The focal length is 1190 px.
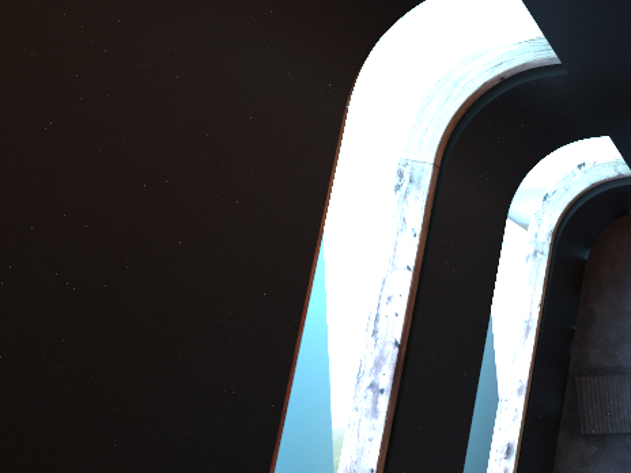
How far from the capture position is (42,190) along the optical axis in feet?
9.10

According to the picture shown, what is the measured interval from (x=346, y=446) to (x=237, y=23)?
2.76 meters

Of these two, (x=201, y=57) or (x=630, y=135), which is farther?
(x=630, y=135)

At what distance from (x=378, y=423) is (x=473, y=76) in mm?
1671

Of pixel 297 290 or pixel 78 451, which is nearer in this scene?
pixel 78 451

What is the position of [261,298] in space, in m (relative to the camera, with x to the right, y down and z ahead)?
(-0.18, 0.20, 4.06)

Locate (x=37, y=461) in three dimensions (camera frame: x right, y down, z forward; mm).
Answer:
(-665, 526, 2991)

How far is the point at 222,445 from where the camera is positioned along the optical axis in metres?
3.98

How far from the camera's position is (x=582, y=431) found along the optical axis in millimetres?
10216

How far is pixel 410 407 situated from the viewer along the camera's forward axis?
5946mm

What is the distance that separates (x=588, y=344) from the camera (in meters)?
10.3

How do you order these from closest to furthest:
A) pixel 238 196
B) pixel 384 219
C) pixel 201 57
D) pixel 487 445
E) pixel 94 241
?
1. pixel 94 241
2. pixel 201 57
3. pixel 238 196
4. pixel 384 219
5. pixel 487 445

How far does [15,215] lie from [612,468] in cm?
824

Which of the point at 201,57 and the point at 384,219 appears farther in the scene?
the point at 384,219

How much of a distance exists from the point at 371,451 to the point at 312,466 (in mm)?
1579

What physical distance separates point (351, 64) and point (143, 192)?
1.41m

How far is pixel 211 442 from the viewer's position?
390cm

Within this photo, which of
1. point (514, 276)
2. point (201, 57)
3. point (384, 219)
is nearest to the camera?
point (201, 57)

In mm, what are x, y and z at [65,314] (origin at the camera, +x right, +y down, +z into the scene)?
(-606, 184, 2974)

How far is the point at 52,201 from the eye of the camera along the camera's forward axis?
9.25ft

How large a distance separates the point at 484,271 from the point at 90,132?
14.2 ft

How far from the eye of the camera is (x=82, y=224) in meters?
2.96

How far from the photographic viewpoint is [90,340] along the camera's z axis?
10.2ft
